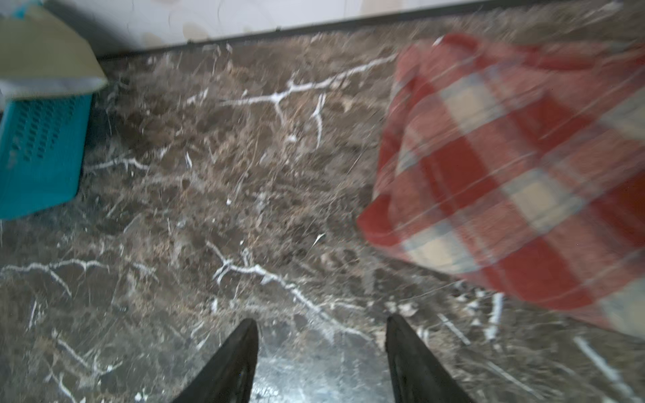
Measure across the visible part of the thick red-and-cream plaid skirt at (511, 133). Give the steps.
Physical size ≈ 19.6 cm
Opposite edges: (500, 292), (518, 45)
Size in the image = √((518 - 500)² + (292 - 45)²) = 248 px
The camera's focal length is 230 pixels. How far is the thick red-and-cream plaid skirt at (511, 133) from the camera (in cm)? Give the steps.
Distance = focal length · physical size / size in the image = 230 · 19.6 / 248 = 18.2 cm
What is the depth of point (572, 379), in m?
0.172
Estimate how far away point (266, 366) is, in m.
0.242
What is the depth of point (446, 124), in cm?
19.4
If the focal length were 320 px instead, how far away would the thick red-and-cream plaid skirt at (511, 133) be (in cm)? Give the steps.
Distance = focal length · physical size / size in the image = 320 · 19.6 / 248 = 25.3 cm
